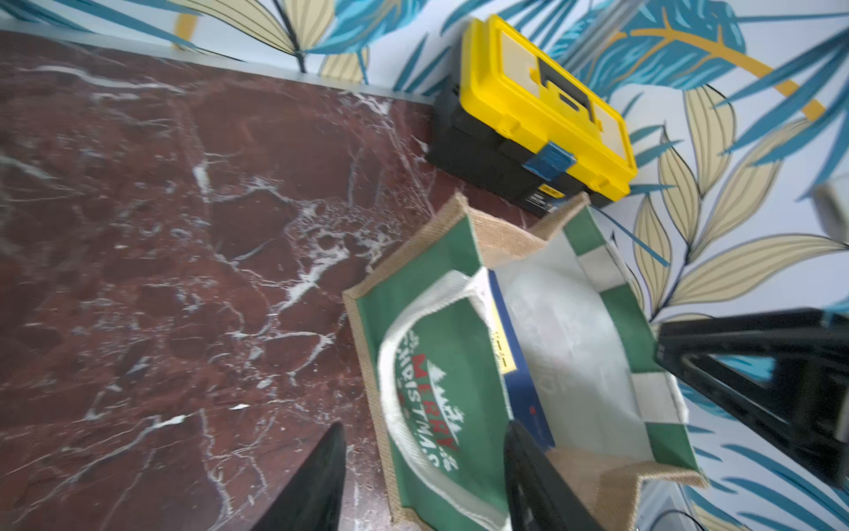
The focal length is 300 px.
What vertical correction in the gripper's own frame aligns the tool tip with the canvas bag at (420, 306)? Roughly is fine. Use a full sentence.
The gripper's vertical error to the canvas bag at (420, 306), expressed in its own frame, is 3 centimetres down.
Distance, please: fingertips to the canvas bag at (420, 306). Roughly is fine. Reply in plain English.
Straight-line range from the fingertips to the canvas bag at (420, 306): 11 centimetres.
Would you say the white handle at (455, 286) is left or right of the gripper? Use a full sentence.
Horizontally, the white handle at (455, 286) is offset from the gripper to the right.
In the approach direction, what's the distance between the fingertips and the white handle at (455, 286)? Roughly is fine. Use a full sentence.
Along the gripper's pointing direction, the white handle at (455, 286) lies ahead of the fingertips by 10 centimetres.
